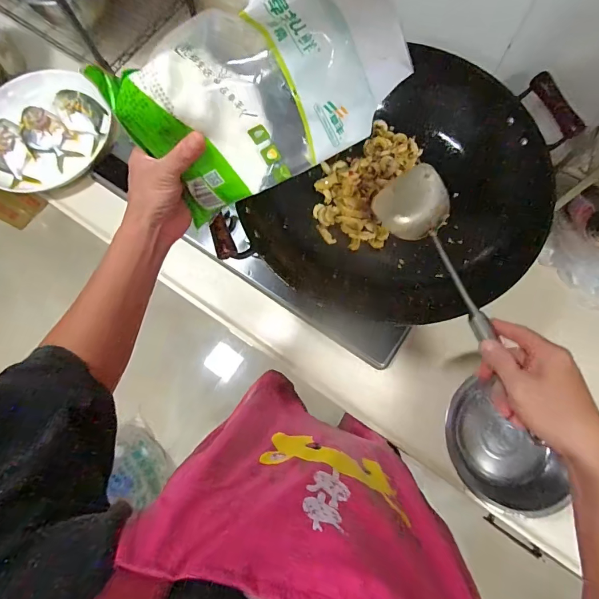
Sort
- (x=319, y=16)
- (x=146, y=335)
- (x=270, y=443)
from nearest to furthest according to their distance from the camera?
1. (x=319, y=16)
2. (x=270, y=443)
3. (x=146, y=335)

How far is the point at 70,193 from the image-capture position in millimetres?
790

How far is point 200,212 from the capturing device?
454 millimetres

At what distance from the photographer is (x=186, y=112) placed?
1.155 ft

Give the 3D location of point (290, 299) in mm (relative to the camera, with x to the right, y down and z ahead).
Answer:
(-17, -3, 702)

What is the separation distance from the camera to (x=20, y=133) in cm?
79.4

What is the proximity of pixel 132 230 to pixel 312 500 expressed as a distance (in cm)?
30.3

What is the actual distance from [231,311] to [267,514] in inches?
23.35

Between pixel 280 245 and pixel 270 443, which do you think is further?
pixel 280 245

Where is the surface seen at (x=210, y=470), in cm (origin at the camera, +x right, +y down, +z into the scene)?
(-7.4, 14.0, 33.0)

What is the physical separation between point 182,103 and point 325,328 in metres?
0.451

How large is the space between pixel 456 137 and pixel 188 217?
48.4cm

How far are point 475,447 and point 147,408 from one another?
1.166 m

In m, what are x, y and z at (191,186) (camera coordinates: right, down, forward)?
(-0.119, -0.126, 0.417)

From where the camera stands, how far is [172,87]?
13.29 inches

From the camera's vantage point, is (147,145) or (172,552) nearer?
(172,552)

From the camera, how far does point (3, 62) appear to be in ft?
2.648

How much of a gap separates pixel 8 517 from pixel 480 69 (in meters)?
1.193

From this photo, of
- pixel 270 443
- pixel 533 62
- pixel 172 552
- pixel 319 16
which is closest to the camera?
pixel 172 552

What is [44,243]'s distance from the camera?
1.751 m

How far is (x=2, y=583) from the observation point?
2.470 ft

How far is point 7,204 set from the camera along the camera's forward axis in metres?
1.539
